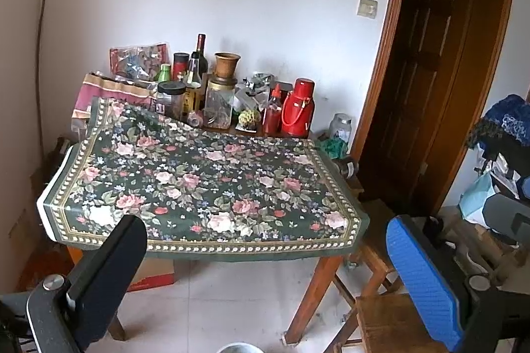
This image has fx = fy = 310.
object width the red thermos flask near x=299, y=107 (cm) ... 10
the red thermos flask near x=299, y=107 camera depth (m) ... 0.99
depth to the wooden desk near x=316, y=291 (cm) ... 84
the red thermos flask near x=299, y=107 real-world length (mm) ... 197
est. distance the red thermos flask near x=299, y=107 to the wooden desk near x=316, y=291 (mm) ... 590
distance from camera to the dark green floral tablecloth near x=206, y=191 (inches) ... 28
